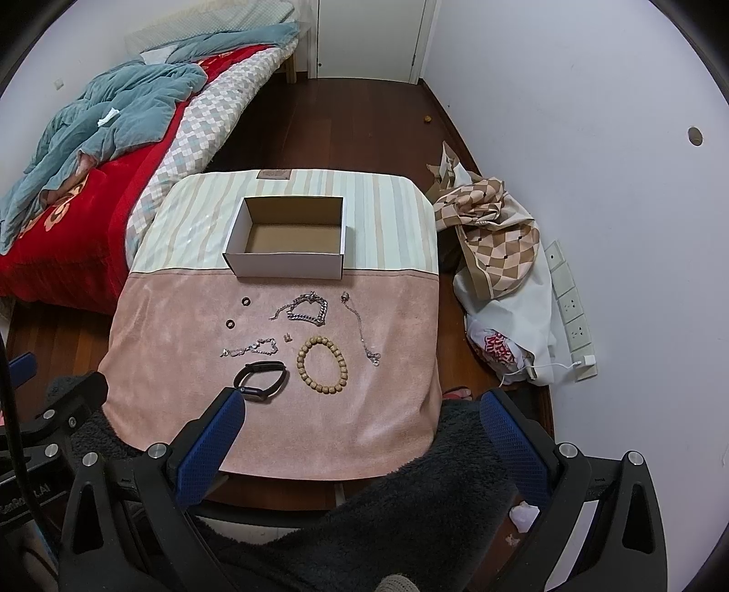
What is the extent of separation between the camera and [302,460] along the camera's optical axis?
13.05 inches

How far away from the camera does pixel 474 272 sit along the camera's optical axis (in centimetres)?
74.2

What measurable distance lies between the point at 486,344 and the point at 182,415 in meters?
0.764

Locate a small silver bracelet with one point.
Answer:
(258, 347)

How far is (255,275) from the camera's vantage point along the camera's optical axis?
0.428 meters

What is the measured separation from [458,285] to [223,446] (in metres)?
0.904

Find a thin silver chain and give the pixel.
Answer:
(359, 327)

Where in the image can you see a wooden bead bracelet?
(322, 364)

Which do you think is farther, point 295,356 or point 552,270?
point 552,270

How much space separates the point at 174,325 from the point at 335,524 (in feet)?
1.250

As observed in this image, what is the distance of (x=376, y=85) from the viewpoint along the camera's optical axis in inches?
68.27

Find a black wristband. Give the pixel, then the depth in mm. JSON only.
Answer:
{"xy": [261, 379], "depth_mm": 372}

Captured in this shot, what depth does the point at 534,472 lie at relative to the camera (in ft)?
0.204

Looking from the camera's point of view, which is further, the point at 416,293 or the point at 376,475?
the point at 416,293

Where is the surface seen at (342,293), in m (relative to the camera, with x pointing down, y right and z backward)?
(-0.025, -0.031, -0.440)

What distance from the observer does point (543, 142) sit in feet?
2.307

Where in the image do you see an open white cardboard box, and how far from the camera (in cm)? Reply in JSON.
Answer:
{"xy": [287, 264], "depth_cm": 40.4}

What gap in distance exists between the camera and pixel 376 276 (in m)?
0.458

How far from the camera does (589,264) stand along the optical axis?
60.2 cm

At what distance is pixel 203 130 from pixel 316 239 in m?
0.585

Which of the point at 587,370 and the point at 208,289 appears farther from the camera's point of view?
the point at 587,370

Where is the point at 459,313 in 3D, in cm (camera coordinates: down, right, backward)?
(1.5, 34.3, -95.0)

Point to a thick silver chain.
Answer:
(305, 309)
